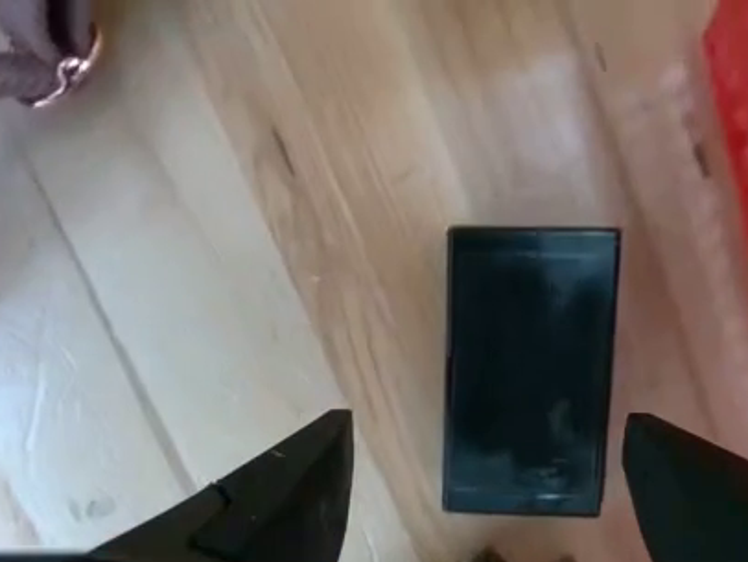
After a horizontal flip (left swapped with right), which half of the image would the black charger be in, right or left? Left.
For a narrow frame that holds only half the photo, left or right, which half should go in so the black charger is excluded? Left.
